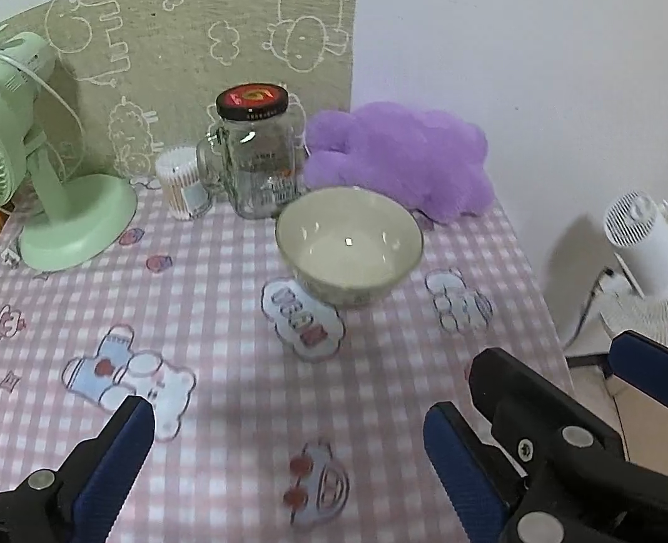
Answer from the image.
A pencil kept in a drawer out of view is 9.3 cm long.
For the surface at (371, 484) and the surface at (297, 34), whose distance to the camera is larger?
the surface at (297, 34)
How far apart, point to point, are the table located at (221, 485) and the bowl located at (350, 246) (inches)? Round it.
about 10 inches
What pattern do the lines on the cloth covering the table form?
A checked (gingham) pattern
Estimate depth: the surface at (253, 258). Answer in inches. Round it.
about 16 inches
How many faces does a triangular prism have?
Five
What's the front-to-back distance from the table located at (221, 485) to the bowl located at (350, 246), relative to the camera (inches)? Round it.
about 5 inches
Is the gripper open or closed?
Open
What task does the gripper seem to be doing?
It seems to be reaching toward the bowl to pick it up.
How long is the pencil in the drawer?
9.3 cm
